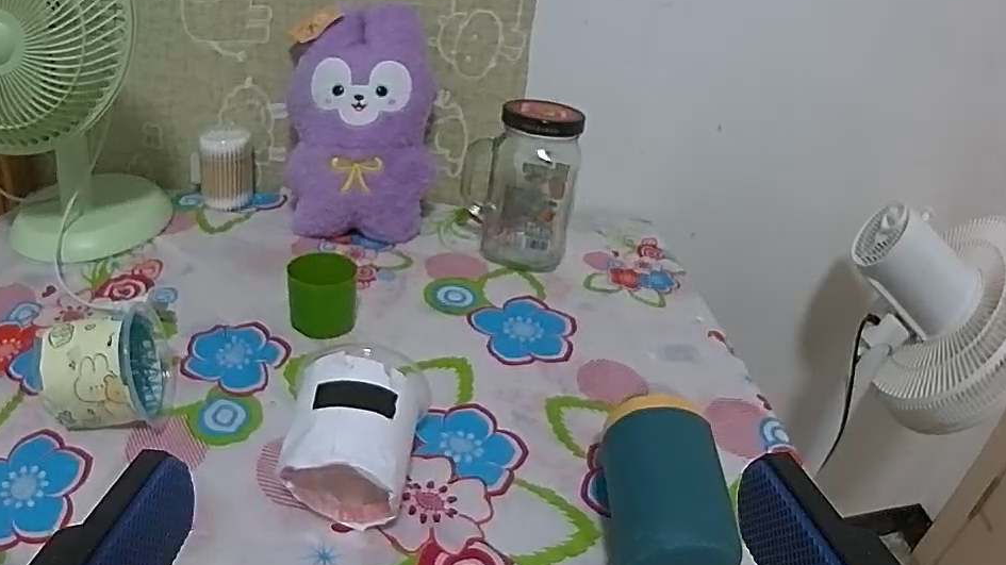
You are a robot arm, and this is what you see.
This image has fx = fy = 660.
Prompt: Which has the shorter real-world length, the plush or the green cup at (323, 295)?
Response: green cup

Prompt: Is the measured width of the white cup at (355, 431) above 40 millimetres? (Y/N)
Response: Y

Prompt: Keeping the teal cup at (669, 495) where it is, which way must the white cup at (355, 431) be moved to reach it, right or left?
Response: right

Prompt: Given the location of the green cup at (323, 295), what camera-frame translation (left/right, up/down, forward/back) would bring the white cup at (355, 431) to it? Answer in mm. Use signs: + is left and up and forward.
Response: [47, 60, 147]

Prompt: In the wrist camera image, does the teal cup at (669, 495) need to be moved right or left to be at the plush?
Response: left

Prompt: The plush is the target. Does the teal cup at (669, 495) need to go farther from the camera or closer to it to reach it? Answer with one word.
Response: farther

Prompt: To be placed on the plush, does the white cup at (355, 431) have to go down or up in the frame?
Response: up

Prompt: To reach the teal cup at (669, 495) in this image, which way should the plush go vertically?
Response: down

